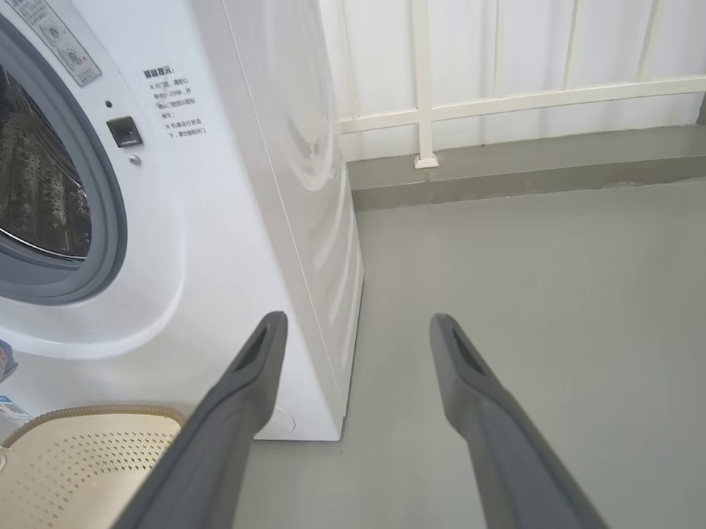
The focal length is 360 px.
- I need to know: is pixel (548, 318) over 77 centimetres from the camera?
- no
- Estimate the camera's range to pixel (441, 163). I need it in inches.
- The z-distance from the camera to pixel (441, 163) is 41.2 inches.
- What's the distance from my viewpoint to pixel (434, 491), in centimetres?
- The z-distance from the camera to pixel (434, 491) is 43.9 centimetres.
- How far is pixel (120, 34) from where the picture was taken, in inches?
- The z-distance from the camera to pixel (120, 34) is 8.6 inches.
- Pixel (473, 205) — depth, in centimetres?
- Pixel (473, 205) has a depth from the camera of 95.8 centimetres.
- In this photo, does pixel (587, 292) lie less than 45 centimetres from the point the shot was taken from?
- no
